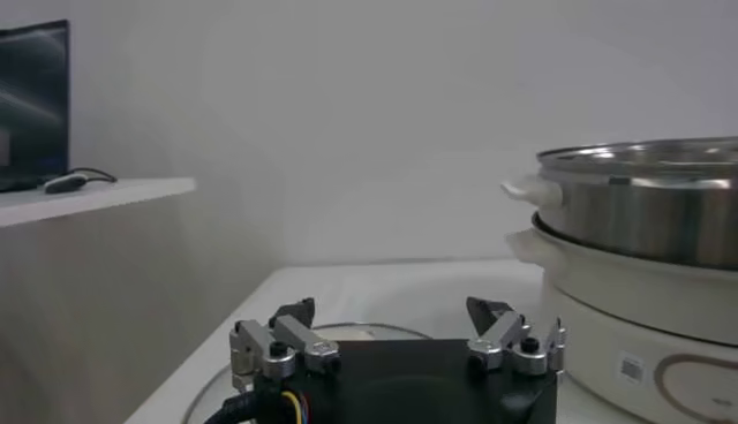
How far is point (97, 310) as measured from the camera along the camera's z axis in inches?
35.25

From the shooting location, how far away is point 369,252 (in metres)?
0.779

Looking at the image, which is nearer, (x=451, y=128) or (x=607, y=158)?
(x=607, y=158)

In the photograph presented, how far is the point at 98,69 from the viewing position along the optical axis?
0.776 m

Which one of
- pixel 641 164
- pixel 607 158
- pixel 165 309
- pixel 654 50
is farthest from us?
pixel 165 309

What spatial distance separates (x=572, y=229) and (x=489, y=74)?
0.442 meters

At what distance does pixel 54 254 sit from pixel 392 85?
2.826 feet

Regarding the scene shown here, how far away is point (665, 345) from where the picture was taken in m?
0.283

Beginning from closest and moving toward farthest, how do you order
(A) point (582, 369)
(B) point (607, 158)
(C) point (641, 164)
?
1. (C) point (641, 164)
2. (A) point (582, 369)
3. (B) point (607, 158)

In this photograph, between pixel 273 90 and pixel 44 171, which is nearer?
pixel 44 171

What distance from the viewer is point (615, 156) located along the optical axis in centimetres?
47.2

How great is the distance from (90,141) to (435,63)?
0.738 m

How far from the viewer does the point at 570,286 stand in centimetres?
34.8

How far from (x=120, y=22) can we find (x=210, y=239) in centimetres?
46.6

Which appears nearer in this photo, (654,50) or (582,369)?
(582,369)

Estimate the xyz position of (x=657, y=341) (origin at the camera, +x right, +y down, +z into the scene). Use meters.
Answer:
(0.219, 0.094, 0.286)

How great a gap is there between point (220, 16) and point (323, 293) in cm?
55.9

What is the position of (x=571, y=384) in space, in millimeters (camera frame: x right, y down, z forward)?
(194, 159, 362)

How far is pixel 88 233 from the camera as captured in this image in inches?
33.69

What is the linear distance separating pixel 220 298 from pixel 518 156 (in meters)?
0.690

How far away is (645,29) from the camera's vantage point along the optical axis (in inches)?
25.10

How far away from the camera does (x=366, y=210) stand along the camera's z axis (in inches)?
30.04

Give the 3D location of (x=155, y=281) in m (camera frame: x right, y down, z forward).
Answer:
(-0.487, 0.144, 0.860)
